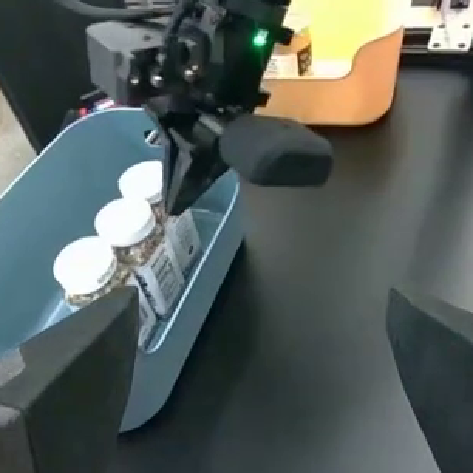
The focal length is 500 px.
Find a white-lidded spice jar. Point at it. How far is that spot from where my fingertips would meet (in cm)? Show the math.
Where the fingertips would meet: pixel (265, 306), depth ≈ 11.0 cm
White-lidded spice jar: pixel (127, 226), depth ≈ 38.9 cm
Ahead = object depth - fingertip depth = 38.9 - 11.0 = 27.9 cm
Right of the fingertips ≈ -8.1 cm
Down from the fingertips ≈ -1.3 cm
Distance = √(ahead² + right² + down²) = √(27.9² + (-8.1)² + (-1.3)²) = 29.1 cm
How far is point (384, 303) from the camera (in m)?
0.422
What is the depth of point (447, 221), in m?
0.470
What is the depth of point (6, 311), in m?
0.448
